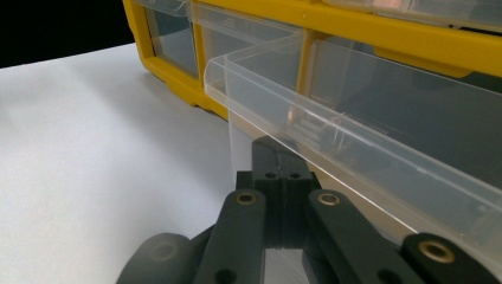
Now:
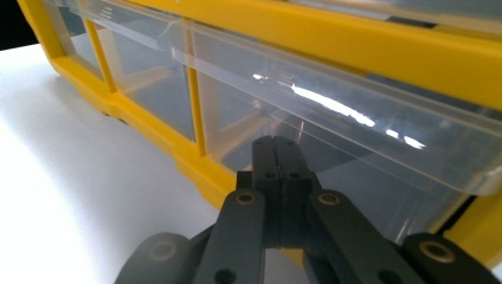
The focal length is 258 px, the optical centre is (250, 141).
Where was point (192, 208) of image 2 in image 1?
hidden
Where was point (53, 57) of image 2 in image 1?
[145, 57]
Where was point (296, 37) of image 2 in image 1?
[413, 45]
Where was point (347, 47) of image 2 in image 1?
[458, 53]
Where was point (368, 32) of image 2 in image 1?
[479, 43]
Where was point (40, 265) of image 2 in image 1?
[174, 214]
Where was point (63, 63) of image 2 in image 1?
[154, 62]
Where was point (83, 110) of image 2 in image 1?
[173, 102]
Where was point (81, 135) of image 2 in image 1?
[177, 121]
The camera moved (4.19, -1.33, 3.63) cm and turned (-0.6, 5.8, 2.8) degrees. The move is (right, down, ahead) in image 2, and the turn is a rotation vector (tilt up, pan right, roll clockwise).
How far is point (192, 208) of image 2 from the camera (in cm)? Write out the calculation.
In image 1: hidden, so can't triangulate
Estimated depth ~ 16.2 cm
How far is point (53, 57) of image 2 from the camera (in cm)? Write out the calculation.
In image 1: (145, 57)
Lens distortion: small
Corrected for the turn = (145, 57) rotated by (0.6, -5.8, -2.8) degrees = (108, 56)
Disparity in x = 108 - 53 = 55 px
Pixels from centre = 108 - 250 = -142 px
Depth = (focal length * move right - pixels from centre * move ahead) / disparity = (258 * 4.19 - (-142) * 3.63) / 55 = (1081.02 - (-515.46)) / 55 = 1596.48 / 55 = 29.0 cm
